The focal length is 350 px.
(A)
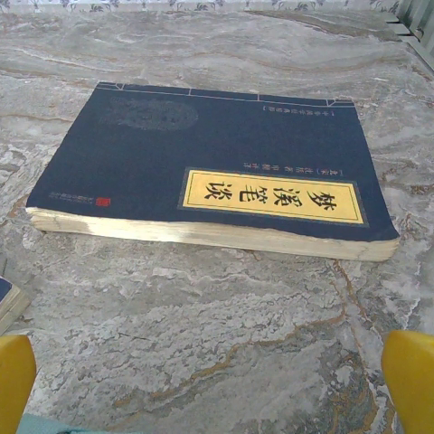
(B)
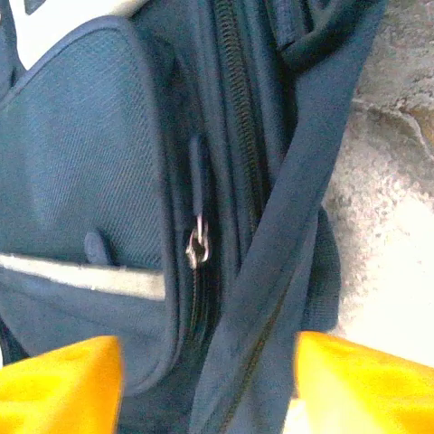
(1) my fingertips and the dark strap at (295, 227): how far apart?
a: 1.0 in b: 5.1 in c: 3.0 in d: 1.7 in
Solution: d
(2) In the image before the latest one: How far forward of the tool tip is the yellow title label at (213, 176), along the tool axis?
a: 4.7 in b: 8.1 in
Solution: a
